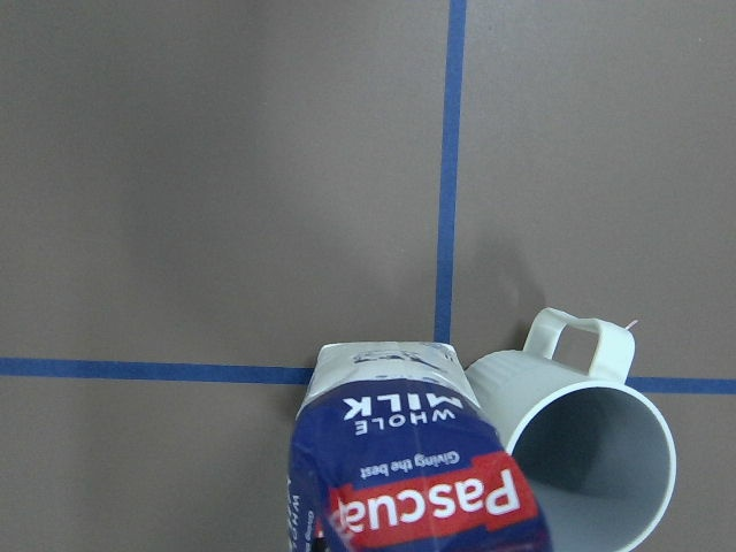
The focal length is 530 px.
0.6 meters: is the surface at 472,161 farther than that from the camera?
No

0.4 meters: is the surface at 159,276 farther than that from the camera?
No

0.2 meters: is the surface at 543,177 farther than that from the camera?
Yes

0.6 meters: is the surface at 59,107 farther than that from the camera?
No

